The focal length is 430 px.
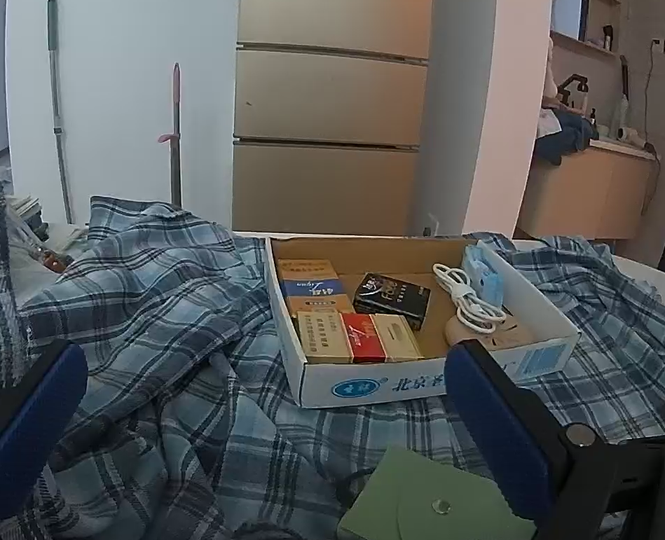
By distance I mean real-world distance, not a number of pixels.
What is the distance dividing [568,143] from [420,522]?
151.0cm

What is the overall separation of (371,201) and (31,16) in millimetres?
1450

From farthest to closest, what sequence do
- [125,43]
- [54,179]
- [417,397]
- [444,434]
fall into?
[54,179], [125,43], [417,397], [444,434]

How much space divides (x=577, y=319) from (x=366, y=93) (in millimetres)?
866

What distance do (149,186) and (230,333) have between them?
1466mm

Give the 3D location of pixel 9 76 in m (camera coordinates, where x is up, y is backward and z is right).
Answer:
(0.735, -1.205, -1.250)

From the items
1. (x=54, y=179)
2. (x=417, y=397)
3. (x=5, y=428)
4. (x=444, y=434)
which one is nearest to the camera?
(x=5, y=428)

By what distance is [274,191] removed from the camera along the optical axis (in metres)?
1.156

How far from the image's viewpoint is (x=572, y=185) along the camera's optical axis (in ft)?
4.779

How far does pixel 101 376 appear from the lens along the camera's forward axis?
0.798ft

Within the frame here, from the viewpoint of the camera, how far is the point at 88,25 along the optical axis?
120.9 centimetres

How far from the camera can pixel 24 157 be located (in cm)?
137.7

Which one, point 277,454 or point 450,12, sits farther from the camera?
point 450,12

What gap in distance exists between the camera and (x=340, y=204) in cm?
121.7

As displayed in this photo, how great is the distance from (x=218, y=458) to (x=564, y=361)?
28.7cm

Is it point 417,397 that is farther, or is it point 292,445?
point 417,397

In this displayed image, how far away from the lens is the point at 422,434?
270 millimetres

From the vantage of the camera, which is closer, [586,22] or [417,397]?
[417,397]

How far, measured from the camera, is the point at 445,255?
469 millimetres

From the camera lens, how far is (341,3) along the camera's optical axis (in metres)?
0.952

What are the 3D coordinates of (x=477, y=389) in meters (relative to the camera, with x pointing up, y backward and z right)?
(-0.030, -0.100, 0.036)

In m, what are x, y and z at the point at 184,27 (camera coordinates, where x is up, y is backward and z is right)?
(0.873, -1.310, -0.517)

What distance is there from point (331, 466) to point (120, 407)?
0.124m
